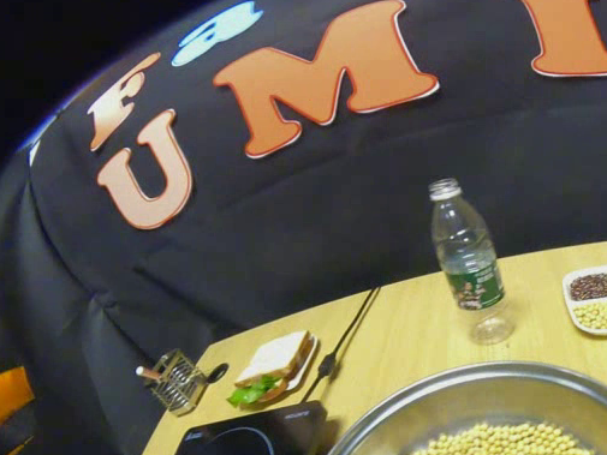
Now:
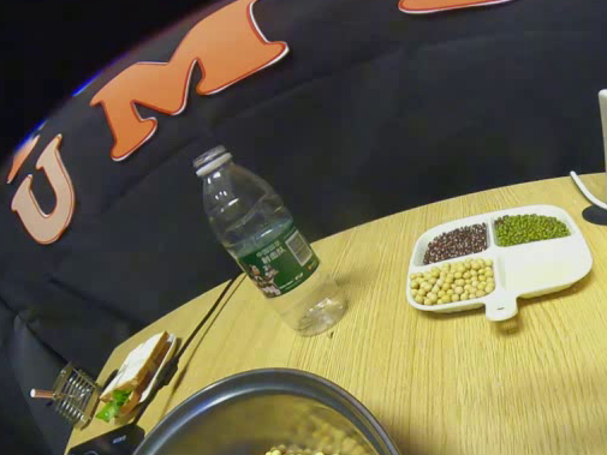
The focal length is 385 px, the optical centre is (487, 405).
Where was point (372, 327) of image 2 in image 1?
[542, 341]
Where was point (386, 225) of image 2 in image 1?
[518, 263]
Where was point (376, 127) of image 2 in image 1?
[509, 179]
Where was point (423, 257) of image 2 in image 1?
[571, 294]
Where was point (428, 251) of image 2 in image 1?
[572, 290]
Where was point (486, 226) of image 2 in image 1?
out of view
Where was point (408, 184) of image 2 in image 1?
[529, 230]
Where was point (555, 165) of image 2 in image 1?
out of view
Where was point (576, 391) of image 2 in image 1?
out of view
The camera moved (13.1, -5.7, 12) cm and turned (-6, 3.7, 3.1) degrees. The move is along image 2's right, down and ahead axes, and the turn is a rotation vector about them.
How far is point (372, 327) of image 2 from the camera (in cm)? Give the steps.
In image 1: (542, 341)
Lens distortion: too large to triangulate
Depth ≈ 31.4 cm
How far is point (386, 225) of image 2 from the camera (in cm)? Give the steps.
In image 1: (518, 263)
Lens distortion: too large to triangulate
Depth ≈ 45.5 cm
